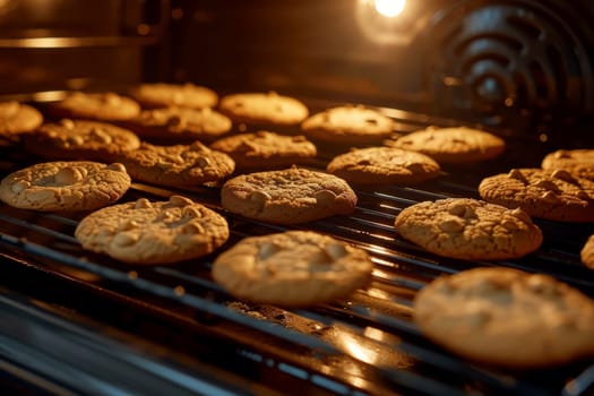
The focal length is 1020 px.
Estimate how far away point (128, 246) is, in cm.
50.8
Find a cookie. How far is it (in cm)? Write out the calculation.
Pixel: (292, 268)
Edge pixels: (213, 269), (372, 267)
Apparent span = √((372 - 213)² + (269 - 267)²) = 159 px
True span ≈ 7.5 cm
Depth = focal length × true span / apparent span = 1020 × 7.5 / 159 = 48.1 cm
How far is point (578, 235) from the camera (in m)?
0.592
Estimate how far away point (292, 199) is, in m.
0.584
